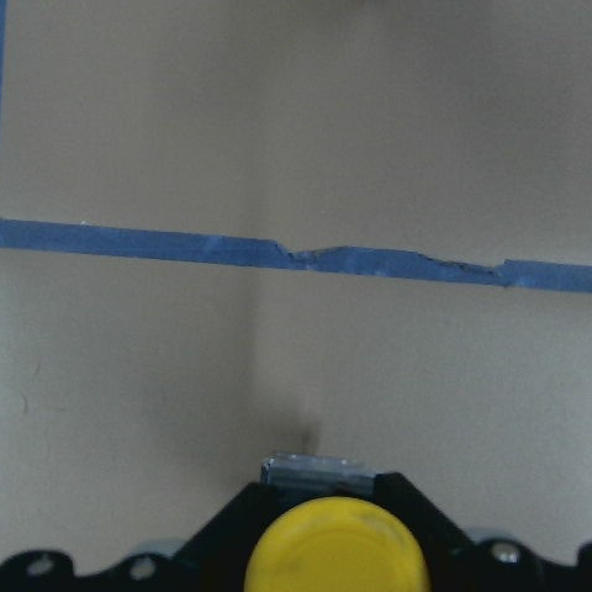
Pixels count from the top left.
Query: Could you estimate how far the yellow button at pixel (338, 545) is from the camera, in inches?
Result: 4.7 inches
